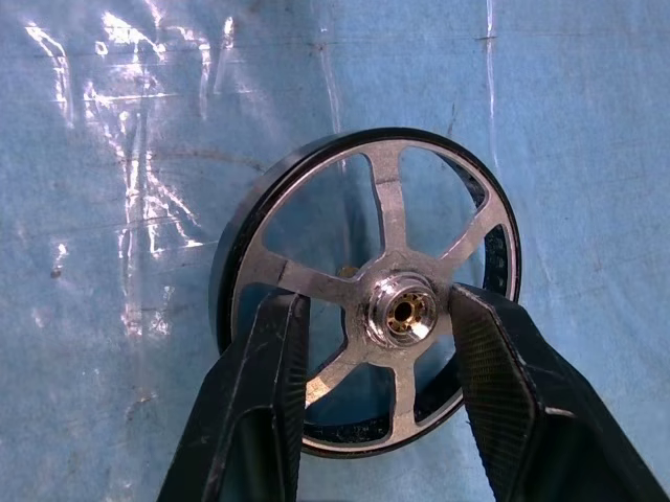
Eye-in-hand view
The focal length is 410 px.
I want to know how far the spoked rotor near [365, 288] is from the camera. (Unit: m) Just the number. 0.10
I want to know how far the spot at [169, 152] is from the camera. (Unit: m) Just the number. 0.11
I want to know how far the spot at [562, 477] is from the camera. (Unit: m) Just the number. 0.06
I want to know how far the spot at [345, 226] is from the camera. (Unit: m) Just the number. 0.12
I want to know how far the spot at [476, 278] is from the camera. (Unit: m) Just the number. 0.13
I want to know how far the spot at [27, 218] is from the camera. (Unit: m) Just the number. 0.10
